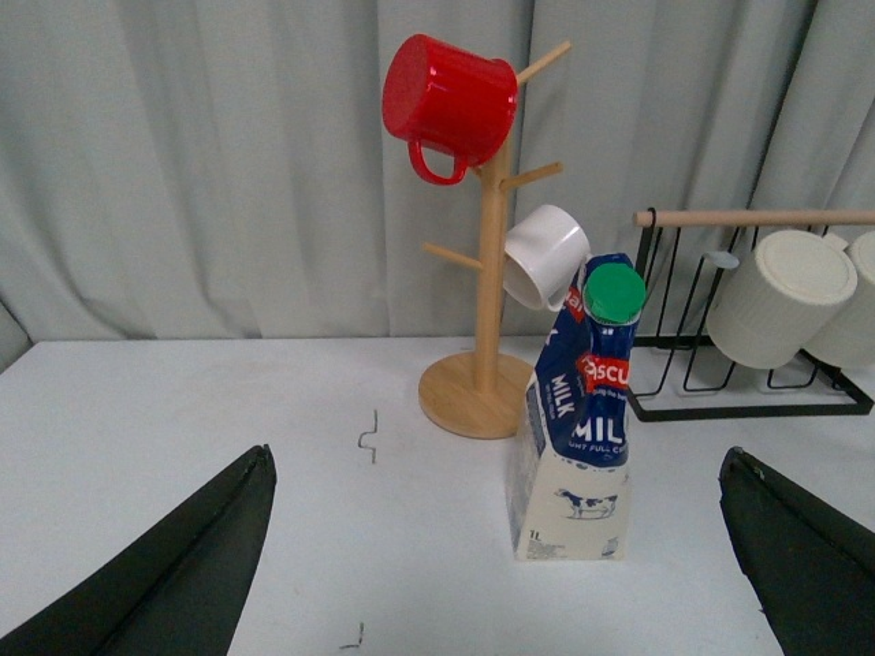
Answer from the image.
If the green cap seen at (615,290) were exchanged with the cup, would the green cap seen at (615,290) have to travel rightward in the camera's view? no
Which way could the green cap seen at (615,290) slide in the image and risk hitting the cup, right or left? left
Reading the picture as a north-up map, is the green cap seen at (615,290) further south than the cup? yes
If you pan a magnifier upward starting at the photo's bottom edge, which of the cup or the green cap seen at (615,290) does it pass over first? the green cap
